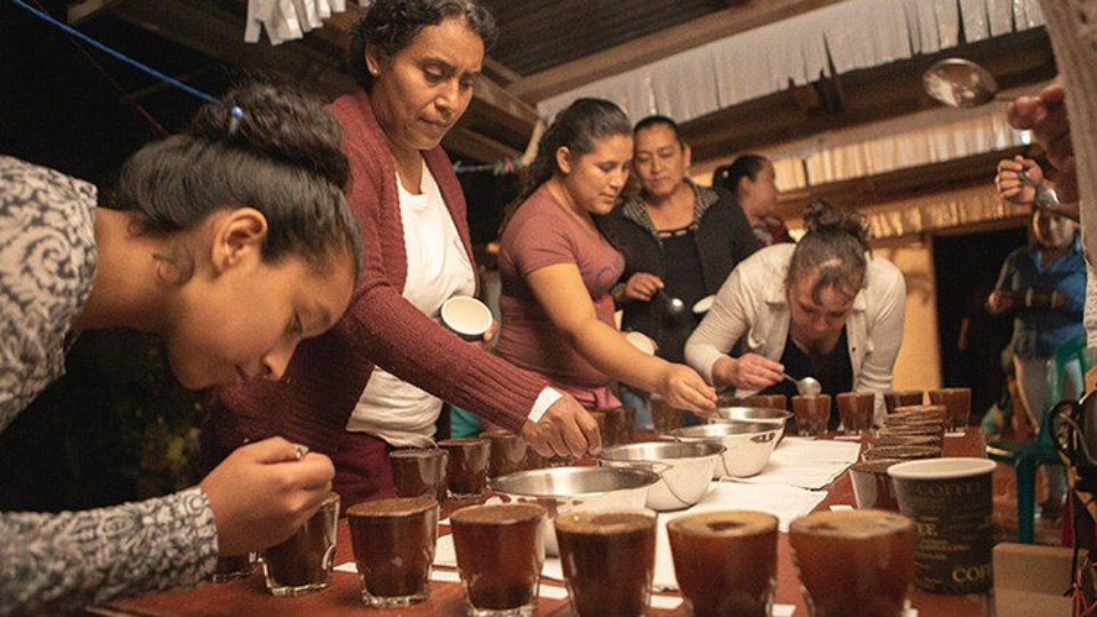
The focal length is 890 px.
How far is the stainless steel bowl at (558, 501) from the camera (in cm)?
126.7
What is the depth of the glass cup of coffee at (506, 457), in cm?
172.6
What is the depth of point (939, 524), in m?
1.028
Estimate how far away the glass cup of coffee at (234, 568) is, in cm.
118.2
